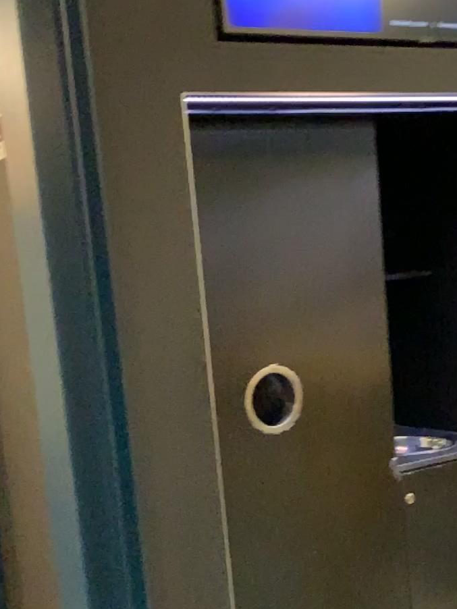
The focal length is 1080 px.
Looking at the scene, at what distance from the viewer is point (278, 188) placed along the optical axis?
2.94 meters

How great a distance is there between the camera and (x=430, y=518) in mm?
3219

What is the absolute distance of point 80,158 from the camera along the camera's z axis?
237 centimetres

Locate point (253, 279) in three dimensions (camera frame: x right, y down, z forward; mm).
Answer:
(66, -64, 2891)

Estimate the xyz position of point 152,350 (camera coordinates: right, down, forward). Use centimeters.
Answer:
(-17, 11, 246)

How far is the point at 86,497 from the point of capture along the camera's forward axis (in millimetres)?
2379

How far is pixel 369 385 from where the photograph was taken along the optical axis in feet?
10.0

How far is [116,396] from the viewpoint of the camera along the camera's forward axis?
7.89 feet

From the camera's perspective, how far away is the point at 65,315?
2348 mm

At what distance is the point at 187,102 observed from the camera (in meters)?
2.57

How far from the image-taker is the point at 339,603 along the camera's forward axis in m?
3.03
